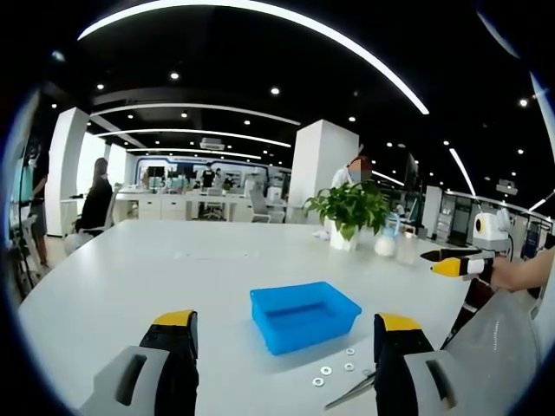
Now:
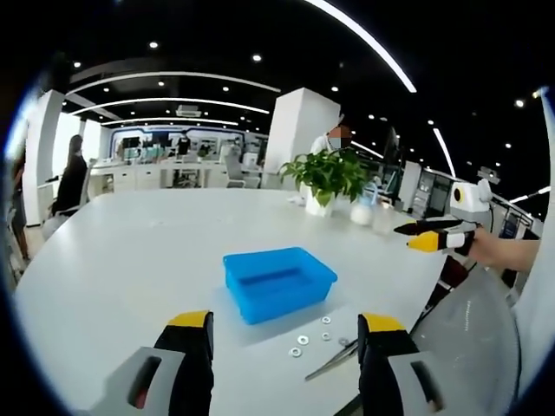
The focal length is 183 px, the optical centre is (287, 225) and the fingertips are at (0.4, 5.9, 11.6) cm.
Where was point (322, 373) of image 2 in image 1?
[343, 402]
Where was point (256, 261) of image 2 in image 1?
[282, 295]
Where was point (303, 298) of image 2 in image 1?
[327, 331]
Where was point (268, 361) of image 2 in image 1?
[291, 390]
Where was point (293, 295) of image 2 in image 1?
[318, 327]
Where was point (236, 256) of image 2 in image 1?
[263, 290]
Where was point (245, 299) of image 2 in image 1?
[271, 331]
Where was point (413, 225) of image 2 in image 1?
[436, 253]
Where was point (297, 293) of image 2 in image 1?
[321, 326]
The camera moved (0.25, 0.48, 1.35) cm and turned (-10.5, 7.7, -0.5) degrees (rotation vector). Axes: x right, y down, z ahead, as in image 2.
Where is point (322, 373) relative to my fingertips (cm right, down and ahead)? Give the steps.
Same point in image 1: (343, 402)
Lens distortion: too large to triangulate
Depth by eye ≈ 17.2 cm
Right of the camera ≈ 4.4 cm
Down from the camera ≈ 18.7 cm
From the fingertips = (right, down, depth) - fingertips = (4.4, 18.7, 17.2) - (0.4, 5.9, 11.6) = (4.0, 12.8, 5.6) cm
Would closing now pinch that exact spot? no
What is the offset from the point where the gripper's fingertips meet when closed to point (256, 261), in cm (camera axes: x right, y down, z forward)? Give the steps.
Same point in image 1: (282, 295)
Lens distortion: small
With the camera's turn undone = (282, 295) rotated by (10.5, -7.7, 0.5) degrees = (258, 259)
Parallax in x = 258 - 256 = 2 px, too small to triangulate
Depth by eye ≈ 33.3 cm
Right of the camera ≈ -5.9 cm
Down from the camera ≈ 6.7 cm
From the fingertips = (right, down, depth) - fingertips = (-5.9, 6.7, 33.3) - (0.4, 5.9, 11.6) = (-6.3, 0.8, 21.7) cm
Would closing now pinch that exact spot? no
